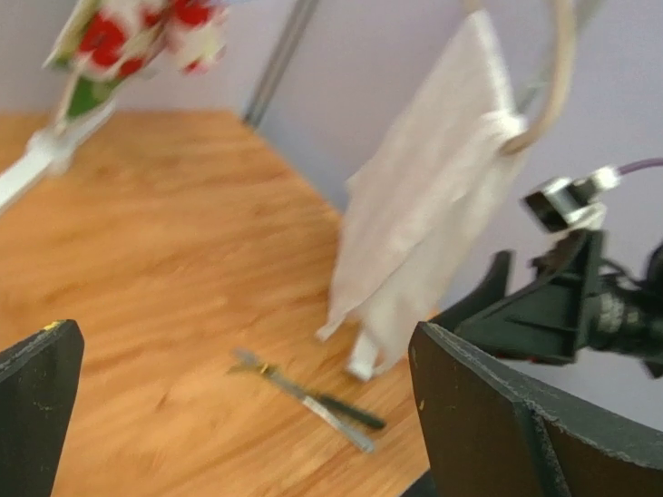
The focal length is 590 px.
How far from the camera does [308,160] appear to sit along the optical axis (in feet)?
3.644

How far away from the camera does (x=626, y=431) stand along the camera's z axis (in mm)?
90

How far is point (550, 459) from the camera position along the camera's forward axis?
0.282 feet

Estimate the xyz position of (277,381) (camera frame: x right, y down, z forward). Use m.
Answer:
(-0.061, 0.144, 0.635)

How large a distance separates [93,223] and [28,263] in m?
0.107

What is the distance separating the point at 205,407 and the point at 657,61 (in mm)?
673

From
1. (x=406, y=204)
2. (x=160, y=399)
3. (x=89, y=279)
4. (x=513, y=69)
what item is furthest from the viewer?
(x=513, y=69)

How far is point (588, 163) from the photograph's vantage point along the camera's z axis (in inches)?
32.91

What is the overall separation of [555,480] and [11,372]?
0.291 ft

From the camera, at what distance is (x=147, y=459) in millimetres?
491

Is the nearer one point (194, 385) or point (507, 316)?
point (507, 316)

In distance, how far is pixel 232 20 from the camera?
3.110ft

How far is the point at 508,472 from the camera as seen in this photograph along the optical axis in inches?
3.86

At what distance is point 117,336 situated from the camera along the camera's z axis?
0.567 m

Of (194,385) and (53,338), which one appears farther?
(194,385)

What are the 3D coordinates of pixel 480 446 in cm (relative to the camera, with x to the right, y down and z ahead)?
(2.6, 3.6, 11.0)

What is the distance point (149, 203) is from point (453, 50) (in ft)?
1.331

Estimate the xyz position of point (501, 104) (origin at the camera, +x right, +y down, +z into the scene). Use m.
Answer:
(0.151, -0.131, 0.563)

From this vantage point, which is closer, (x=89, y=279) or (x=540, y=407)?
(x=540, y=407)

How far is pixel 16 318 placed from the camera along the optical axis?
52.1 cm

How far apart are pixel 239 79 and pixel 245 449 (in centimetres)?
71.5

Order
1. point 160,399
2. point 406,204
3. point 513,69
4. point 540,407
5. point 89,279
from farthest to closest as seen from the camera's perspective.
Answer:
point 513,69, point 406,204, point 89,279, point 160,399, point 540,407
